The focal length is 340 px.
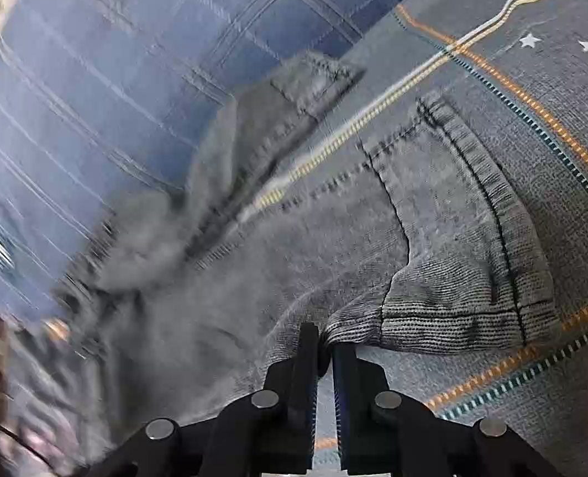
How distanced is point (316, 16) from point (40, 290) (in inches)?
27.35

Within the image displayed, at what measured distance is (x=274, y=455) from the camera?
0.067 metres

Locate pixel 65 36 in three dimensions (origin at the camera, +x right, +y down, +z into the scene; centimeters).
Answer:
(-29.7, -25.5, 30.1)

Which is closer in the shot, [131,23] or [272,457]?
[272,457]

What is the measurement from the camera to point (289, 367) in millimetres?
98

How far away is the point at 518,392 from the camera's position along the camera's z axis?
0.104 m

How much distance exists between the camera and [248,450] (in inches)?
2.48

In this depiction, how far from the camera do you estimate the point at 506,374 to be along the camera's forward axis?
11.1cm

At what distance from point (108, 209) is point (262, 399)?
47.1 centimetres

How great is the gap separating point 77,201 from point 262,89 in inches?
13.45

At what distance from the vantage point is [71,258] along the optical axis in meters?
0.508

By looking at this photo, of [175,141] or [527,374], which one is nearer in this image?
[527,374]

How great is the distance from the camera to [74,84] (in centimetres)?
34.0

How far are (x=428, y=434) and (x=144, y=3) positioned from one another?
432 mm

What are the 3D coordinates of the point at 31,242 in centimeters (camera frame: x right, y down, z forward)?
(-48.3, 0.5, 48.6)

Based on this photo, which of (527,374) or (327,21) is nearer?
(527,374)

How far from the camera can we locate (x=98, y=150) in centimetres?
39.6
